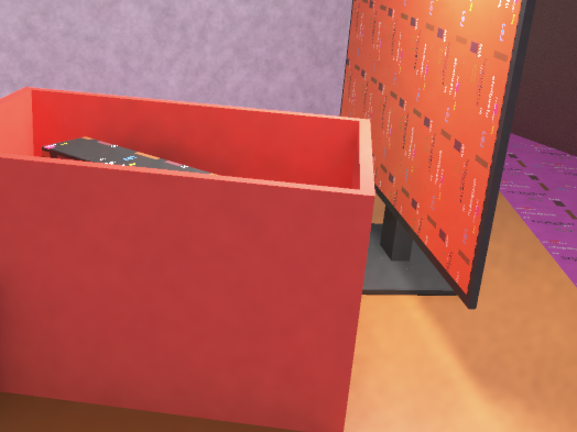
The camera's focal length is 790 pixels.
1. Identify whichever of the monitor seen at <436, 110> and point <177, 312> lies farther from the camera.
The monitor seen at <436, 110>, it's more distant.
2. Find the depth of point <390, 241>.
104.1 cm.
3. Tell me the distance from the viewpoint to point <58, 132>.
87.1 cm or so.
4. Who's farther from the camera here, point <35, 122> or point <191, 328>?
Point <35, 122> is the more distant one.
5. how far the monitor seen at <436, 110> from point <191, 328>
Just about 37.6 cm.
6. Point <435, 274> and point <376, 216>: which one is nearer to the camera?
Point <435, 274> is the nearer one.
